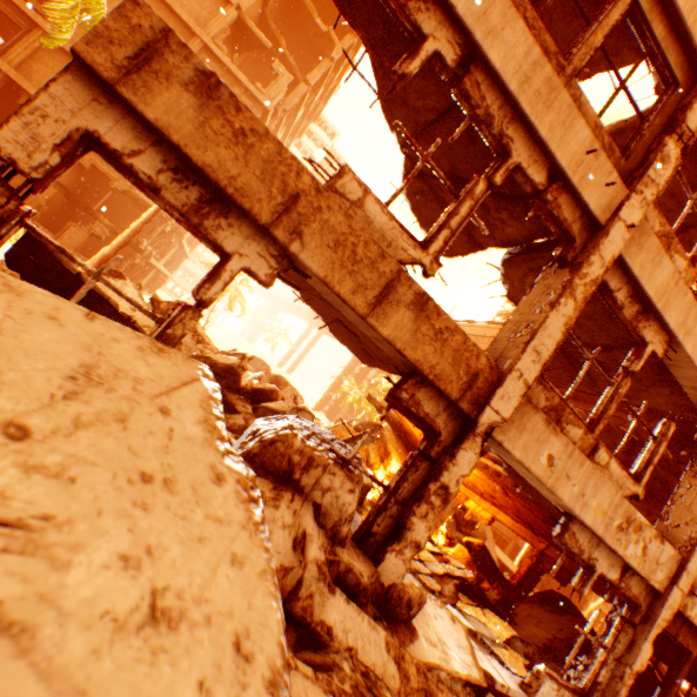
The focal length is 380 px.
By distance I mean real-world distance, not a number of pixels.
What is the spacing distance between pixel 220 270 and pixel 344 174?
1507 millimetres

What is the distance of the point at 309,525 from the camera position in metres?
3.51

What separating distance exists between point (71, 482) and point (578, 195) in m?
5.51

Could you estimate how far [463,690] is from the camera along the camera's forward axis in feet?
14.3

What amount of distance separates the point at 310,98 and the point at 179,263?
23.4m

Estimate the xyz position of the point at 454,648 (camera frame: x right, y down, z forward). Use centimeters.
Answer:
(131, 368, 471)

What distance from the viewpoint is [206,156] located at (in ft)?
10.1

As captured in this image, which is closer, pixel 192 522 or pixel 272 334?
pixel 192 522

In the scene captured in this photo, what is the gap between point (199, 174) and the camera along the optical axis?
10.4 ft

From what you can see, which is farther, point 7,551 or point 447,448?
point 447,448

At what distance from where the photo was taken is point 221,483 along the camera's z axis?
2087 mm

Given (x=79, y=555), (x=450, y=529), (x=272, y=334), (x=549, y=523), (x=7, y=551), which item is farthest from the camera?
(x=272, y=334)

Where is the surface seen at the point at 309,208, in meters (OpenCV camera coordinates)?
(-0.35, -1.28, 3.41)

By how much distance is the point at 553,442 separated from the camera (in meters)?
4.80

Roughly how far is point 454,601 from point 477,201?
8287mm

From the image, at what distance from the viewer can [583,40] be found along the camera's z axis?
4.53 m

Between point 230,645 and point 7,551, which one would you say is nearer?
point 7,551

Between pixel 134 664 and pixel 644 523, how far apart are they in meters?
6.98

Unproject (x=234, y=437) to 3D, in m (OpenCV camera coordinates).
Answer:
(-2.08, 1.63, 6.96)

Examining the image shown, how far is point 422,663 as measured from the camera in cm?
399

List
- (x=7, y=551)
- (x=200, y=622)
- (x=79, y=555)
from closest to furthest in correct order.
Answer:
1. (x=7, y=551)
2. (x=79, y=555)
3. (x=200, y=622)

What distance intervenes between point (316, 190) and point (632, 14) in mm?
5190

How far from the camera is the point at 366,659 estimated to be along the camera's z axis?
3245 mm
